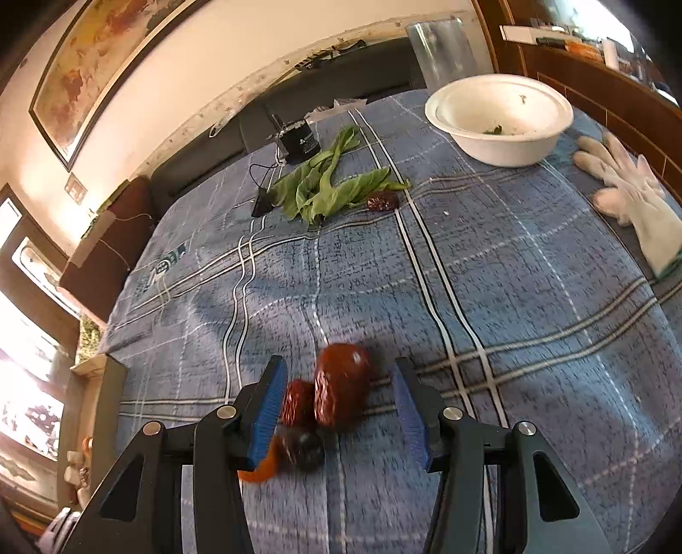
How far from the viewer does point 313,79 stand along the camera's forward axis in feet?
2.84

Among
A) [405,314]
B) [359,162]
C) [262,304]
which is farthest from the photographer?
[359,162]

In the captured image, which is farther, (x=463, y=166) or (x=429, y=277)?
(x=463, y=166)

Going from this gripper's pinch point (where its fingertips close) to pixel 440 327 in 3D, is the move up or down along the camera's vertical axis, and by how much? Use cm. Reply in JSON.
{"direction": "up", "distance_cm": 1.9}

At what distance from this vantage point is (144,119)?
3.520 feet

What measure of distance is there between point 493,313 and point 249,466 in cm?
13.8

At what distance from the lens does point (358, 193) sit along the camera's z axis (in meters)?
0.23

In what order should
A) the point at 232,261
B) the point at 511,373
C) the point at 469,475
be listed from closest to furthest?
the point at 469,475 < the point at 511,373 < the point at 232,261

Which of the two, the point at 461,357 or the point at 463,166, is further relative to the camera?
the point at 463,166

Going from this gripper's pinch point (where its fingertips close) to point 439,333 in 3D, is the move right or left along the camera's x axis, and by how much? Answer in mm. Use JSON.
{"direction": "right", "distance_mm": 51}

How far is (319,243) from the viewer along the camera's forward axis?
21.7cm

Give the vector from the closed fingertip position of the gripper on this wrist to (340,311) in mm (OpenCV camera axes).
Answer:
(1, -26, 38)

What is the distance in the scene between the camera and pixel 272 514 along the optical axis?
11.0 cm

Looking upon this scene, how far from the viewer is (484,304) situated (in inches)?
5.29

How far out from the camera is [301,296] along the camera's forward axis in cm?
18.9

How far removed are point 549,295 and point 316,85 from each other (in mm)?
1211

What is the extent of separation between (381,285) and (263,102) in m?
1.24

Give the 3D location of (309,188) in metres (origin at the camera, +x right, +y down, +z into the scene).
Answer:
(-0.030, -0.117, 0.274)

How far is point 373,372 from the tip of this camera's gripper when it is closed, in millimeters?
21

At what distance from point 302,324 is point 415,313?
74 mm

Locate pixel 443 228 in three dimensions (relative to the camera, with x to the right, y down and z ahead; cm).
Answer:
(7.7, -4.7, 17.5)

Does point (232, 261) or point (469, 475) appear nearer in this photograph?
point (469, 475)

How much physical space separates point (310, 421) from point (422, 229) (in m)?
0.15

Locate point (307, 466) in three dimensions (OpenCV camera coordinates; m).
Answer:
(-0.015, 0.088, 0.112)

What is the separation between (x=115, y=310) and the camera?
0.38 meters

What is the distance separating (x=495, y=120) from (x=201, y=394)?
39.5 centimetres

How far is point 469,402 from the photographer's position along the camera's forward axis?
0.11 m
